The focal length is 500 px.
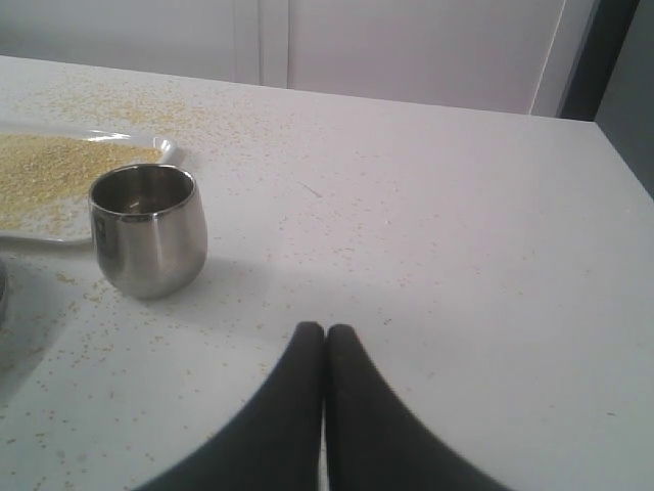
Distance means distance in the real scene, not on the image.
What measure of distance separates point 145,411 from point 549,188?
17.12 inches

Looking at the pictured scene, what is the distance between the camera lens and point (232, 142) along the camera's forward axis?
1.898 ft

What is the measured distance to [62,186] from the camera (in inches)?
18.61

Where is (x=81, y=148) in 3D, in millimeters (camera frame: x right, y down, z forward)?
(-256, -77, 532)

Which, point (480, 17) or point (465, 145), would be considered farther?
point (480, 17)

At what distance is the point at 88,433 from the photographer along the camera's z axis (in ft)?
0.937

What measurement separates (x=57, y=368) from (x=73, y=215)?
6.40 inches

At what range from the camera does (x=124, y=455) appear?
276 millimetres

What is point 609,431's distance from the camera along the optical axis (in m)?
0.301

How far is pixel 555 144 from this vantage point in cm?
61.6

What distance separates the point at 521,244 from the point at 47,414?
14.88 inches

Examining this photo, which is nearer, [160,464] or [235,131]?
[160,464]

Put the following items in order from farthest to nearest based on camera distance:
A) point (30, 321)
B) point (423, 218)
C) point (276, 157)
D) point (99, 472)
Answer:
point (276, 157) → point (423, 218) → point (30, 321) → point (99, 472)

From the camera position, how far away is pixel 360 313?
370mm

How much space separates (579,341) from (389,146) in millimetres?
308

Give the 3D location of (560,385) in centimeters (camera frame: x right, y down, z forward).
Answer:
(15.1, 10.5, 32.7)

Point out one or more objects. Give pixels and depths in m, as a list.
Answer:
- cup (148, 230): 0.330 m

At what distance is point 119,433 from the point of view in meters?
0.287
